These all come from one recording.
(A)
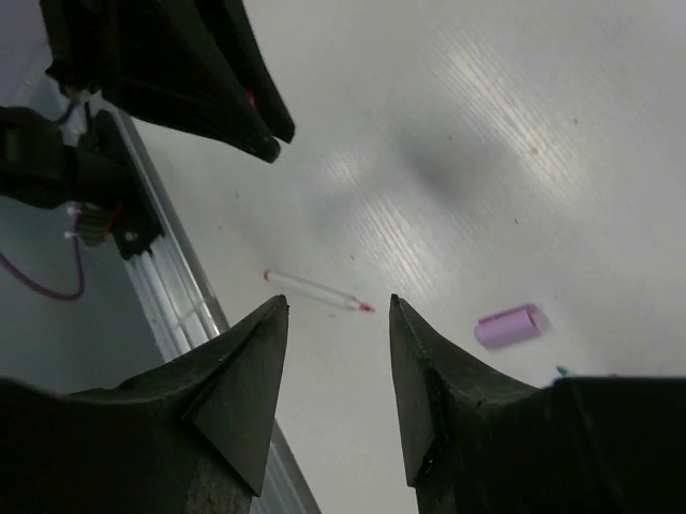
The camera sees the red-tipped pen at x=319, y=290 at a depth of 38.2 centimetres.
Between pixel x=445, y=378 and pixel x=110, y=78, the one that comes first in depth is pixel x=445, y=378.
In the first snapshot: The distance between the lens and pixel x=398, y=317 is 12.6 centimetres.
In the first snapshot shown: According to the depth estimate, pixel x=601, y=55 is 28.2 centimetres from the camera.
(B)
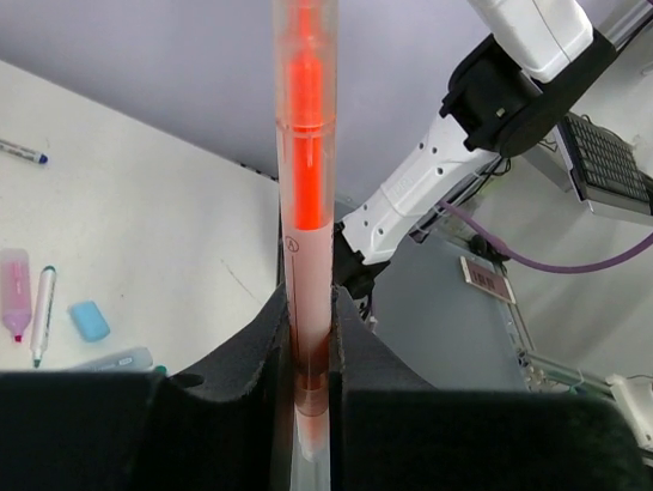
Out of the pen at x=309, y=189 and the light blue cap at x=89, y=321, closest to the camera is the pen.
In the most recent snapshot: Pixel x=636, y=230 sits 118.3 centimetres from the camera.
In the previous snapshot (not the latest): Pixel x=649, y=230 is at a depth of 26.5 centimetres.
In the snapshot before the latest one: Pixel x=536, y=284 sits 29.6 centimetres from the camera.
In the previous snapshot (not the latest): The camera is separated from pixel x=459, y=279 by 32.2 centimetres.
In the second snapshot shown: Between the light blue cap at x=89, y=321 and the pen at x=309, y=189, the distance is 47.0 centimetres.
